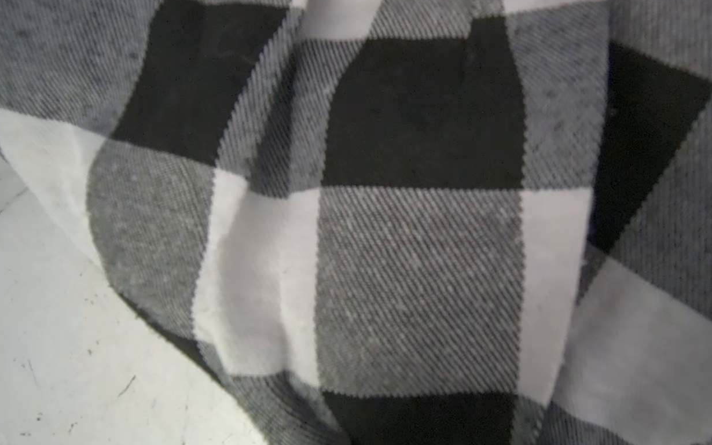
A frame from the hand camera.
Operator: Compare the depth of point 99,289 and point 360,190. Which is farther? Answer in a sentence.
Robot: From the camera's viewpoint, the farther of point 99,289 and point 360,190 is point 99,289.
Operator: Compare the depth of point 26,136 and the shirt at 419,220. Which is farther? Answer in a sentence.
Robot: From the camera's viewpoint, the farther of point 26,136 and the shirt at 419,220 is point 26,136.
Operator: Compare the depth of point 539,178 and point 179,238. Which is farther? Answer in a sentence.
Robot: From the camera's viewpoint, the farther of point 539,178 and point 179,238 is point 179,238.
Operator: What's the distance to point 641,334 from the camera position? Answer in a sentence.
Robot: Point 641,334 sits 7.9cm from the camera.
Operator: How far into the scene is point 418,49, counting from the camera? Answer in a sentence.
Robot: Seen from the camera, point 418,49 lies at a depth of 9.0cm.
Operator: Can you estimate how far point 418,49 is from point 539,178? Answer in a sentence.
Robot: Point 539,178 and point 418,49 are 4.0cm apart.
